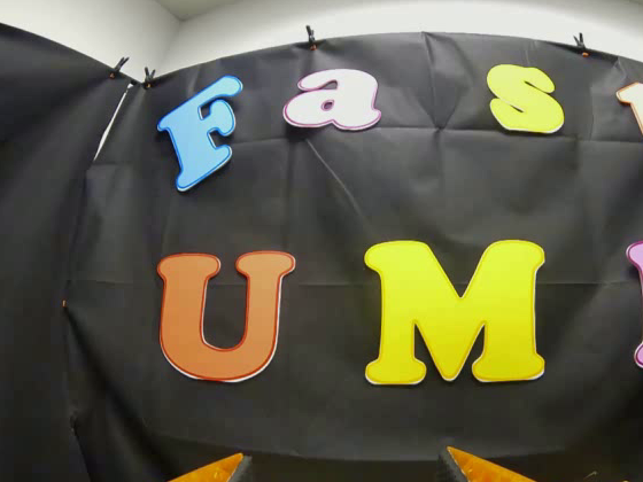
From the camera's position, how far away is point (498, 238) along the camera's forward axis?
0.593m

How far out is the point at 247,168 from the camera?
736 mm

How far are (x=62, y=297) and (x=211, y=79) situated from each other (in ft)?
2.279

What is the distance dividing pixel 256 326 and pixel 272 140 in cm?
43.2

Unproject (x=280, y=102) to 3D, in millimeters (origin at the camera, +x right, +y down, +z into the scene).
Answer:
(-94, -359, 771)

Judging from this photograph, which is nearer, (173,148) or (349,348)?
(349,348)

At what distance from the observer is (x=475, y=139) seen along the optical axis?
0.649 metres

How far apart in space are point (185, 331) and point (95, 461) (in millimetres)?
470

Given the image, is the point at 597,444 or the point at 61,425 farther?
the point at 61,425

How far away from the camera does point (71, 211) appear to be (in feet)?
2.372

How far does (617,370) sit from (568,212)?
360 millimetres

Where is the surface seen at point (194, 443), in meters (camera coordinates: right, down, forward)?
(-0.262, 0.438, 0.582)

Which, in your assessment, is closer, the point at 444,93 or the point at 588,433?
the point at 588,433

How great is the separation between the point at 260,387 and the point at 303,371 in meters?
0.090

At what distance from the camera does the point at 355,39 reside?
31.07 inches

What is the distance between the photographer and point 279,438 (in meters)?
0.557

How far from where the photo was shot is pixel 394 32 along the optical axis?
30.28 inches

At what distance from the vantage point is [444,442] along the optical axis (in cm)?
51.1

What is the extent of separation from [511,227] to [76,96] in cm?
106.5

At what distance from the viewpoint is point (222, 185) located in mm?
735

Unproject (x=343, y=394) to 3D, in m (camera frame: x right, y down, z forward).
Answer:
(0.036, 0.293, 0.564)
